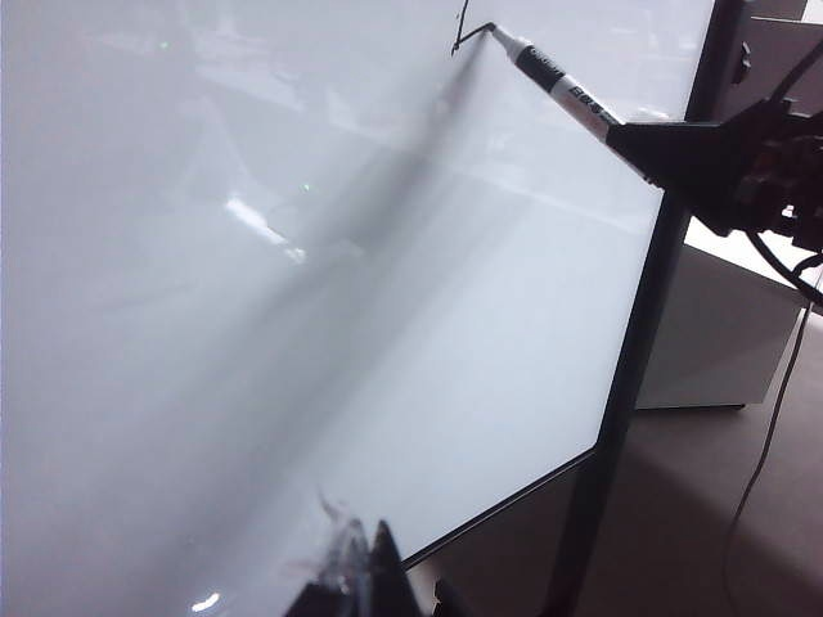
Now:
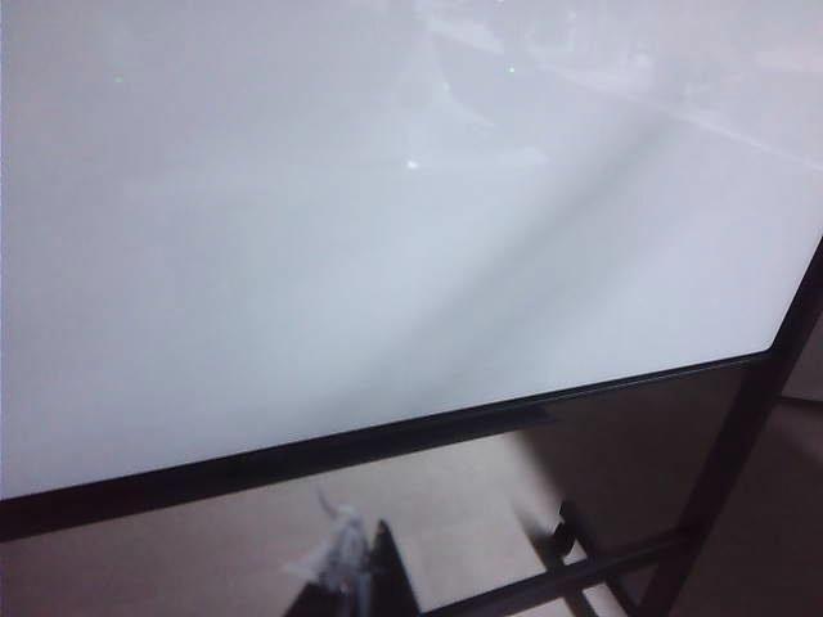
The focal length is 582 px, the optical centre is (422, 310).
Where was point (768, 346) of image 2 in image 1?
[594, 441]
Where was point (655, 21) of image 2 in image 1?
[422, 217]
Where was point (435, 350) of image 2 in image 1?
[244, 592]
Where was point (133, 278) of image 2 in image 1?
out of view
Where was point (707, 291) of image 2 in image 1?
[529, 421]
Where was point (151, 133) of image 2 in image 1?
out of view
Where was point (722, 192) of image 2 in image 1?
[524, 339]
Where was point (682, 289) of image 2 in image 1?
[505, 430]
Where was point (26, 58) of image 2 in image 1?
out of view
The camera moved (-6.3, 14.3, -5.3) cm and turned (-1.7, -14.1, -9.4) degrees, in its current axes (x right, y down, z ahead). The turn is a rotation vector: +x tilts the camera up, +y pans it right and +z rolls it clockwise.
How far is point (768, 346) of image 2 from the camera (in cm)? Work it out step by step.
Match in image 1: (594, 441)
Lens distortion: small
Without the rotation = (594, 441) rotated by (1.7, 14.1, 9.4) degrees = (737, 477)
Shift in y = 477 - 346 = 131 px
Pixels from centre = 477 - 310 = 167 px
Depth = (focal length · move down - pixels from centre · move ahead) / shift = (582 · 14.3 - 167 · (-5.3)) / 131 = (8322.6 - (-885.1)) / 131 = 9207.7 / 131 = 70.3 cm
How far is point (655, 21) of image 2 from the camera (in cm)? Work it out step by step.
Match in image 1: (422, 217)
Lens distortion: small
Without the rotation = (422, 217) rotated by (1.7, 14.1, 9.4) degrees = (586, 209)
Shift in y = 209 - 21 = 188 px
Pixels from centre = 209 - 310 = -101 px
Depth = (focal length · move down - pixels from centre · move ahead) / shift = (582 · 14.3 - (-101) · (-5.3)) / 188 = (8322.6 - 535.3) / 188 = 7787.3 / 188 = 41.4 cm
